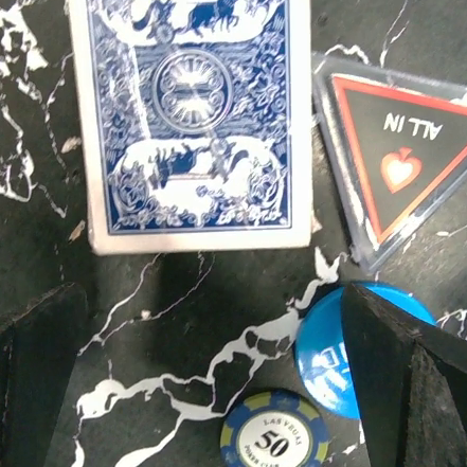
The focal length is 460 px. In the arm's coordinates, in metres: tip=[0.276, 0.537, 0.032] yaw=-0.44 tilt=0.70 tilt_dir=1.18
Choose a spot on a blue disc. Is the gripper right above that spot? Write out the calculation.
Blue disc: pixel (321, 358)
Where the gripper would land: (211, 286)
Gap right in the image ≈ 0.037 m
Gap up in the image ≈ -0.025 m
Image right, in the arm's axes = (cos(yaw), sin(yaw)) = (cos(-0.44), sin(-0.44)) = (0.905, -0.426)
Image up, in the arm's axes = (-sin(yaw), cos(yaw)) = (0.426, 0.905)
Move = gap right × image right + gap up × image up = 0.037 × (0.905, -0.426) + (-0.025) × (0.426, 0.905) = (0.023, -0.038) m
Goal = tip + move = (0.276, 0.537) + (0.023, -0.038) = (0.299, 0.499) m
Distance to move = √(0.023² + (-0.038)²) = 0.044 m
Lined up (within 0.02 m)? 0.044 ≥ 0.02, so no
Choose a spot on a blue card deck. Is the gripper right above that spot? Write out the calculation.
Blue card deck: pixel (194, 48)
Where the gripper would land: (211, 286)
Gap right in the image ≈ -0.003 m
Gap up in the image ≈ 0.074 m
Image right, in the arm's axes = (cos(yaw), sin(yaw)) = (cos(-0.44), sin(-0.44)) = (0.905, -0.426)
Image up, in the arm's axes = (-sin(yaw), cos(yaw)) = (0.426, 0.905)
Move = gap right × image right + gap up × image up = -0.003 × (0.905, -0.426) + 0.074 × (0.426, 0.905) = (0.029, 0.068) m
Goal = tip + move = (0.276, 0.537) + (0.029, 0.068) = (0.305, 0.605) m
Distance to move = √(0.029² + 0.068²) = 0.074 m
Lined up (within 0.02 m)? 0.074 ≥ 0.02, so no
